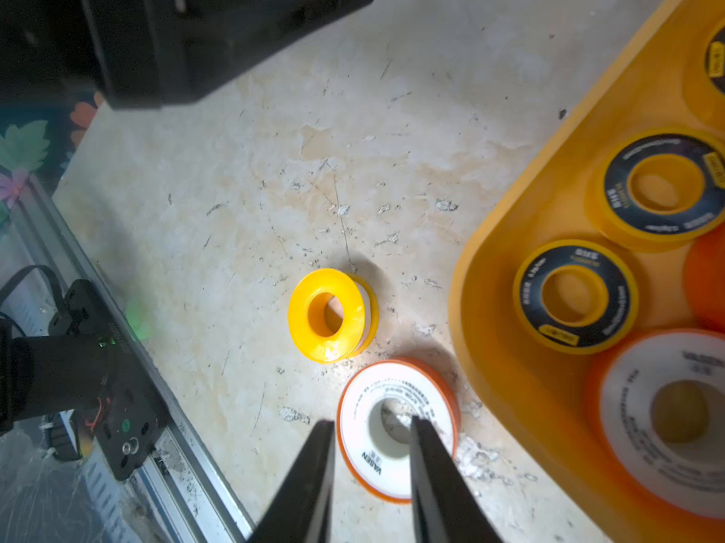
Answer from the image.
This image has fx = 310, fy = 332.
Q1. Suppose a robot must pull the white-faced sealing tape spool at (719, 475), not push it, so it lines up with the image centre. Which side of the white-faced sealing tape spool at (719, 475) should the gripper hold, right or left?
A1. Left

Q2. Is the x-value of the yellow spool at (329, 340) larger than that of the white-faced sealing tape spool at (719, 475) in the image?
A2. No

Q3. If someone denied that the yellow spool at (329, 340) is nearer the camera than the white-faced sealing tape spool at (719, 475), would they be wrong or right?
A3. Right

